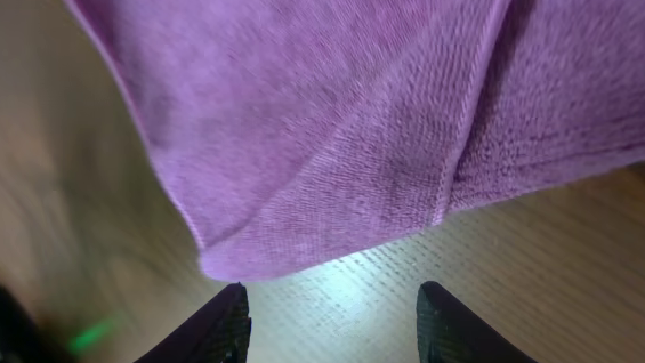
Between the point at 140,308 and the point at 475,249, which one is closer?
the point at 475,249

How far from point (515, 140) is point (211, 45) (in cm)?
15.2

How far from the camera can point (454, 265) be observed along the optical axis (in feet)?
0.513

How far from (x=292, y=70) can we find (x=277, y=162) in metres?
0.045

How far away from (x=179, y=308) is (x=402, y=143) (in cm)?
19.6

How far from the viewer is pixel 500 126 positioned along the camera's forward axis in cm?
13.4

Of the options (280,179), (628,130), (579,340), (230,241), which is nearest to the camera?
(628,130)

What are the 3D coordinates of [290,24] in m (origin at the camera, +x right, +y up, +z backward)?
(-0.014, 0.072, -0.168)

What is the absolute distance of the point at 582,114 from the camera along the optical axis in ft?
0.398

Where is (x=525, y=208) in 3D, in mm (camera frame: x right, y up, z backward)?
(77, -10, -139)

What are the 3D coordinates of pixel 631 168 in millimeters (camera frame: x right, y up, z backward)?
(103, 4, -120)

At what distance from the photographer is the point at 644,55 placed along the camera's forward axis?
11.0 centimetres

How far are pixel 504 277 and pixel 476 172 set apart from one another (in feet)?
0.146

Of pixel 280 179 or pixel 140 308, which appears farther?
pixel 140 308

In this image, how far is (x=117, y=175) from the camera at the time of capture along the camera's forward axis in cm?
25.8

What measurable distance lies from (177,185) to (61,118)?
0.442 feet

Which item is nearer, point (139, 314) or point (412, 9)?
point (412, 9)

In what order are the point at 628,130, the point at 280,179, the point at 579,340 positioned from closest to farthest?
1. the point at 628,130
2. the point at 579,340
3. the point at 280,179

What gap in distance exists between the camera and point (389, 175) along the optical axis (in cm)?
15.8

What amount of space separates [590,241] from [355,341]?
0.378 feet

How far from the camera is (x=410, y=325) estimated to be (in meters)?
0.172

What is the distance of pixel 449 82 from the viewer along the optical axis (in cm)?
13.7

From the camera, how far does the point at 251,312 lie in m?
0.221
